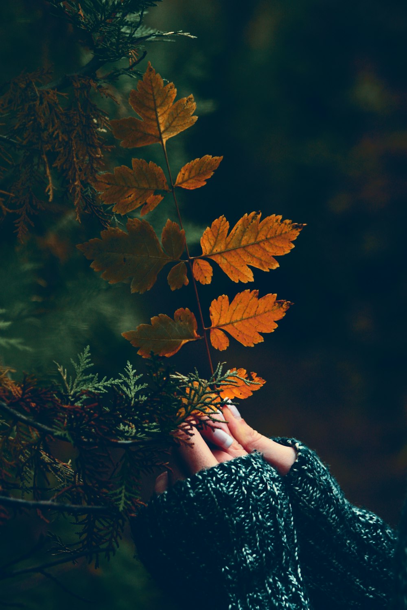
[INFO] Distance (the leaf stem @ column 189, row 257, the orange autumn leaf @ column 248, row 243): 0.050m
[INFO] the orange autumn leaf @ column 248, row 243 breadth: 0.053m
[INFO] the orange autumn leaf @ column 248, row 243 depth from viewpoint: 0.452m
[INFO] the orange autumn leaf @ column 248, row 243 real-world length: 0.082m
